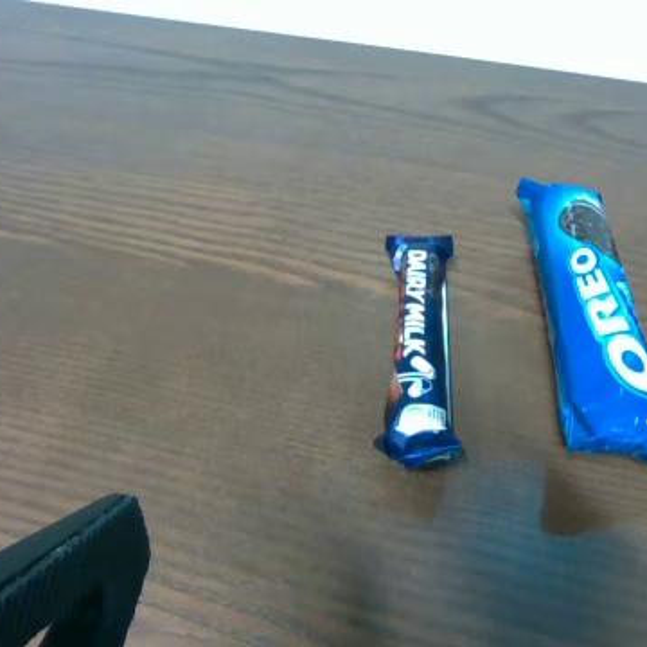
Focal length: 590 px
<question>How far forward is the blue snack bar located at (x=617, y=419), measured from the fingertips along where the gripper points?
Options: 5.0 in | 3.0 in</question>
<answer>5.0 in</answer>
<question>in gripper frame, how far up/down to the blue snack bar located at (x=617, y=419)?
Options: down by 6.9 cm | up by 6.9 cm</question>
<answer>down by 6.9 cm</answer>
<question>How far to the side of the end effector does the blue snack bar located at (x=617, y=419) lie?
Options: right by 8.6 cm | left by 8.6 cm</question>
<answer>right by 8.6 cm</answer>
